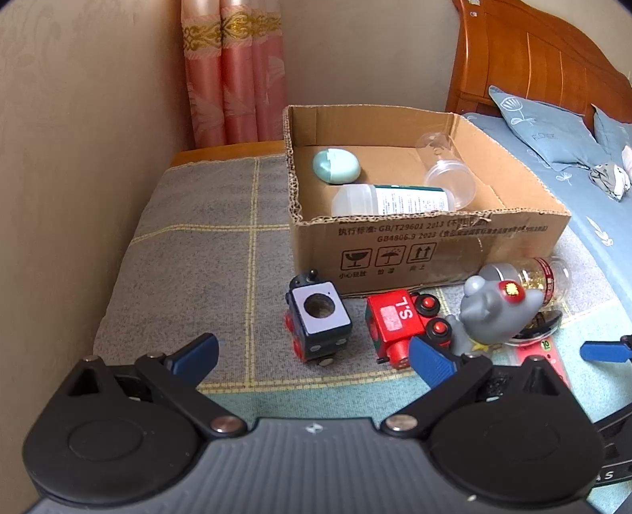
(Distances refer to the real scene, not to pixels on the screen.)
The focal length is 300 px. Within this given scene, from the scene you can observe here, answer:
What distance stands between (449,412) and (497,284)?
0.121 metres

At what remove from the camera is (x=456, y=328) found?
18.4 cm

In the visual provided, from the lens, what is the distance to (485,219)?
0.184 meters

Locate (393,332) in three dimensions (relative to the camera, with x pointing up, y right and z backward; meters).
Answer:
(-0.047, 0.049, -0.180)

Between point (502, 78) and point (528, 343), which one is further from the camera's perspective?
point (502, 78)

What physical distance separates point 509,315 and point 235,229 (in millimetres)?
242

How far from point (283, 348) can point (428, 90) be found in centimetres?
133.0

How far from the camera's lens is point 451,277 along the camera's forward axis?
0.756 feet

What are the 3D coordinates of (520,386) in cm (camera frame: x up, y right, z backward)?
(-3.8, 6.1, -6.7)

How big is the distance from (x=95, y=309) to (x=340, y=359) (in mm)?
231

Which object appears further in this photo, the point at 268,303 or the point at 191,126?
the point at 191,126

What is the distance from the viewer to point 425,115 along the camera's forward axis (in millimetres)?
369

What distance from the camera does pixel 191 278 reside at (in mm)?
234

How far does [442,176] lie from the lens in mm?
256

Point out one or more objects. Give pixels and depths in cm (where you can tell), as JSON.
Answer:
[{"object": "red toy engine", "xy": [401, 323], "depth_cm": 18.3}, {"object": "clear cup", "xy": [446, 170]}, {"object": "dark toy train car", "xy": [319, 317], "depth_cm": 16.8}, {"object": "wooden headboard", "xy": [536, 57]}, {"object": "teal egg-shaped case", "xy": [336, 166], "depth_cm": 30.0}, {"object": "cardboard box", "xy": [437, 245], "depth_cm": 19.8}]

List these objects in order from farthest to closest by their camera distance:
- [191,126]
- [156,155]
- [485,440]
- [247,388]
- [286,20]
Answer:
[286,20]
[191,126]
[156,155]
[247,388]
[485,440]

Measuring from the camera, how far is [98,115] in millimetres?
227

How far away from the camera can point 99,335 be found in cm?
18.6
